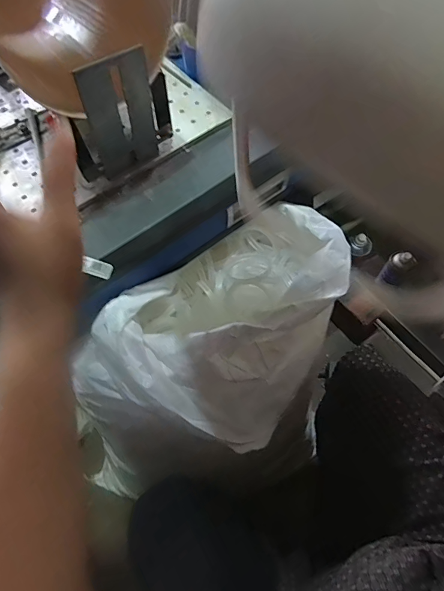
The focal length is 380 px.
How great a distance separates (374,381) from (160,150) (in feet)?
1.375

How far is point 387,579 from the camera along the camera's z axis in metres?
0.371

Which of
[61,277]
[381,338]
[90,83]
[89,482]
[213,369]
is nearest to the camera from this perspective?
[61,277]

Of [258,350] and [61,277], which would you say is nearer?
[61,277]

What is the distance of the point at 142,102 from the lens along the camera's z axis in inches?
15.22

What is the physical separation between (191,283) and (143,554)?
34.9 centimetres

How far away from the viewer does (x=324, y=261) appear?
1.573 feet

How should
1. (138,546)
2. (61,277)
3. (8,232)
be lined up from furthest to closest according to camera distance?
(138,546) → (61,277) → (8,232)

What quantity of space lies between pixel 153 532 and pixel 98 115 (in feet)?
1.637

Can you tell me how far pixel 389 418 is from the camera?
0.496 meters

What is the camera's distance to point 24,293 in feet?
0.734

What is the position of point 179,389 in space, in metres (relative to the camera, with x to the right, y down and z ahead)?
(-0.048, 0.108, 0.431)

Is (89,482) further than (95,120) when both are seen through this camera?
Yes

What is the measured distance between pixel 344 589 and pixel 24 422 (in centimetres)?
37.3

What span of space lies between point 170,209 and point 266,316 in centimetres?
17.2

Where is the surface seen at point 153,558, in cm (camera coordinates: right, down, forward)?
(-8.5, 33.0, 47.0)

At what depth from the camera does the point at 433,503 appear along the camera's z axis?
444 millimetres

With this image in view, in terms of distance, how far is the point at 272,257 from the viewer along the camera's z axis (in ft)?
1.720

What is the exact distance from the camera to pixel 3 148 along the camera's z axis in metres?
0.461

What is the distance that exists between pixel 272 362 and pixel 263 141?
28.0 centimetres

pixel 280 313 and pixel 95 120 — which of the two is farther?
pixel 280 313

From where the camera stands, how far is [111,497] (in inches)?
32.63

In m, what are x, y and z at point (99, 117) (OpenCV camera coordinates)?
(-0.121, -0.176, 0.371)
